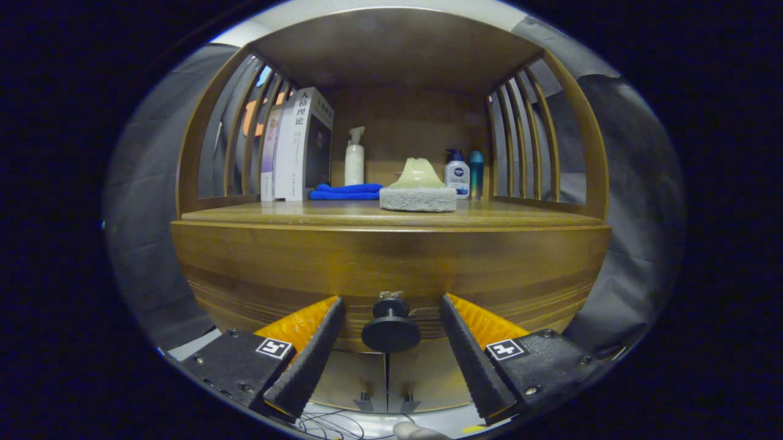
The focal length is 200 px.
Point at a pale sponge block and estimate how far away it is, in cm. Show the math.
Position in the image: (400, 199)
Opposite edges: (379, 199), (456, 199)
Size in the image = 456 − 379 = 77 px
Actual size ≈ 6.9 cm
Distance from the camera = focal length × actual size ÷ size in the image = 200 × 6.9 ÷ 77 = 17.9 cm
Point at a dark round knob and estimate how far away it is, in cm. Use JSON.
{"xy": [389, 332], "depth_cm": 10.5}
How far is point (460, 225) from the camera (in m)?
0.137
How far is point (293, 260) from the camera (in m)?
0.136
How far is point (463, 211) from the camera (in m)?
0.177
